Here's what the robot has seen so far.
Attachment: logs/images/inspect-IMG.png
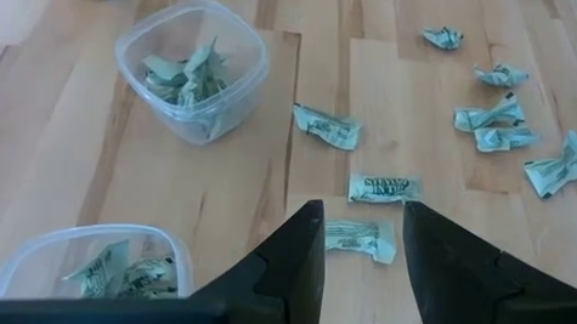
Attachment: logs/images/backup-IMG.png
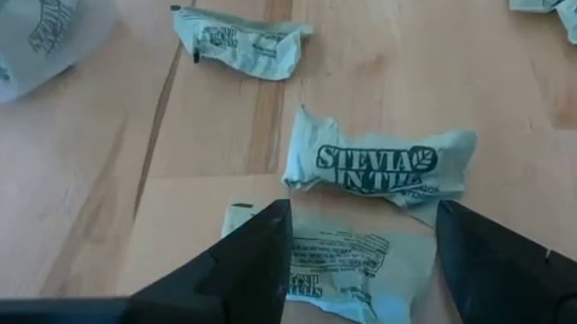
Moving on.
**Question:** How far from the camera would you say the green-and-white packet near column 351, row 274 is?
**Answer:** 9.9 centimeters

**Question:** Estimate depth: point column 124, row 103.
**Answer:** 15.1 centimeters

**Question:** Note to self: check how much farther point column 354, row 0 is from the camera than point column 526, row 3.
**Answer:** 2.3 centimeters

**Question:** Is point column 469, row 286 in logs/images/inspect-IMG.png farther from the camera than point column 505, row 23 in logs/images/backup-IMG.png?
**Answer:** no

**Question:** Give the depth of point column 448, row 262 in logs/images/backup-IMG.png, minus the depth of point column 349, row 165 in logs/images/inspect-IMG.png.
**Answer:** -19.3 centimeters

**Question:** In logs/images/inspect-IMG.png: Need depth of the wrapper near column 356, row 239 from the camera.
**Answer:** 25.3 centimeters

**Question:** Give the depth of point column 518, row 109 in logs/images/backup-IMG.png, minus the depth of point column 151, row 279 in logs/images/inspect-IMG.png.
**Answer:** -10.8 centimeters

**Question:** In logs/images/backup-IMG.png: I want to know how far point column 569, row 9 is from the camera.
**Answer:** 12.6 centimeters

